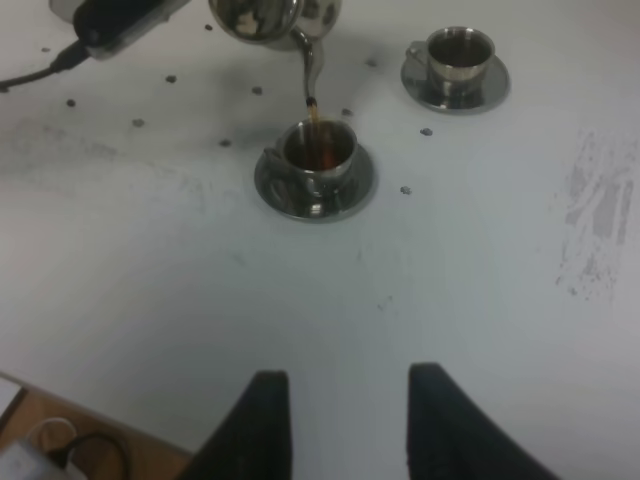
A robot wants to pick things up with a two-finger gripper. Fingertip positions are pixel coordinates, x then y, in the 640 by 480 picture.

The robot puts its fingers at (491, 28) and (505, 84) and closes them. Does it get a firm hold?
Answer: No

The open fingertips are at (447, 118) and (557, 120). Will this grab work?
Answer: No

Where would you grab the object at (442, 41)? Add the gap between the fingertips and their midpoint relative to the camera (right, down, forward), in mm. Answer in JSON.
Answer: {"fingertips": [[402, 84], [505, 87]], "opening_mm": 88, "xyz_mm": [118, -137, 526]}

